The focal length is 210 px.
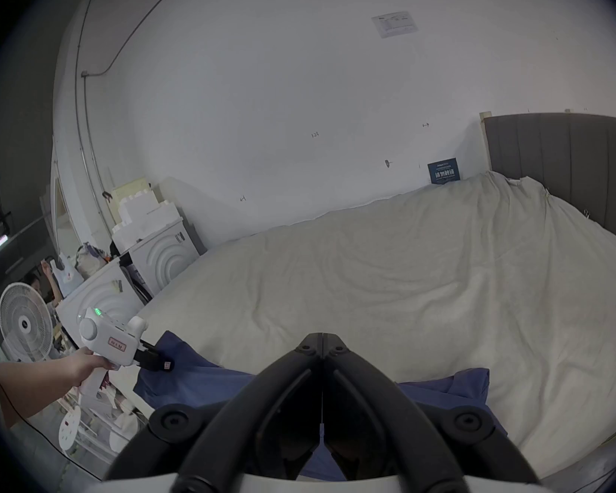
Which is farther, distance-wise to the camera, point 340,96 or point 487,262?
point 340,96

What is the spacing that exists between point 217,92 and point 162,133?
685 millimetres

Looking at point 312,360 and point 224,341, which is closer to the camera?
point 312,360

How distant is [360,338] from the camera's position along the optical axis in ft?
1.207

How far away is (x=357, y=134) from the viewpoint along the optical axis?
1038 millimetres

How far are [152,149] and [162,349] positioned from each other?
6.216 feet

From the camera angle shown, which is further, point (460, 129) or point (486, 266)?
point (460, 129)

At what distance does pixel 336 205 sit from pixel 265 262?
60.9 cm

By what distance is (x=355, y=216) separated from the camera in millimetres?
971

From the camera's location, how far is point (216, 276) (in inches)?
37.46

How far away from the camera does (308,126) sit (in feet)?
3.586

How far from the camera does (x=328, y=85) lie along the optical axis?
0.947 metres

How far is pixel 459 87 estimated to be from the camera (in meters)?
0.725

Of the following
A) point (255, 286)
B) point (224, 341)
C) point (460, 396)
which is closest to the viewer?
point (460, 396)

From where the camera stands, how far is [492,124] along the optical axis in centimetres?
61.7

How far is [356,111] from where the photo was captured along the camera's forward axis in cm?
98.0

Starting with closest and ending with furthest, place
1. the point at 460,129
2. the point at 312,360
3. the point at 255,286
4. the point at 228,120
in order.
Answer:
the point at 312,360
the point at 255,286
the point at 460,129
the point at 228,120

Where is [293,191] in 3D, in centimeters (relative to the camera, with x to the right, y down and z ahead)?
(-9.6, -34.8, 130.3)

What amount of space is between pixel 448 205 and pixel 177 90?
6.402ft

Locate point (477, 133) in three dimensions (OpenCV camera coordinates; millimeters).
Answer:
(928, -630, 806)

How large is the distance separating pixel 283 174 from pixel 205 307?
35.50 inches

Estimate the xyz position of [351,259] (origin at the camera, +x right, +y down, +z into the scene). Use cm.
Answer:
(13.0, 4.0, 62.6)

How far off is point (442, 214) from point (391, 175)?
53.4 cm
